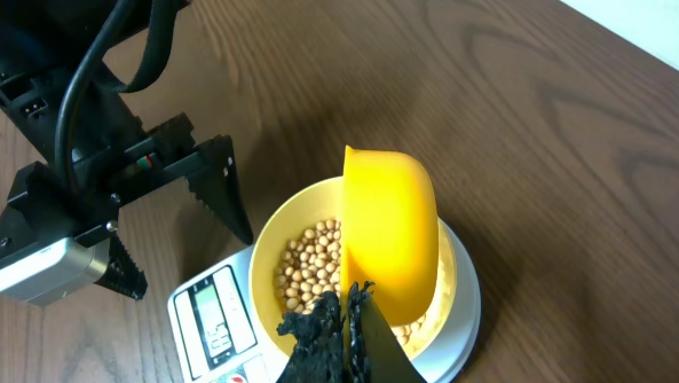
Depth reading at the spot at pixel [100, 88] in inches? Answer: 8.3 inches.
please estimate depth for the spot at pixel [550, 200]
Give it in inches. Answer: 11.8 inches.
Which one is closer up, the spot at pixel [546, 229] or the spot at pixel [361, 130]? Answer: The spot at pixel [546, 229].
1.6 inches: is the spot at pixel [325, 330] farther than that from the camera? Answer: Yes.
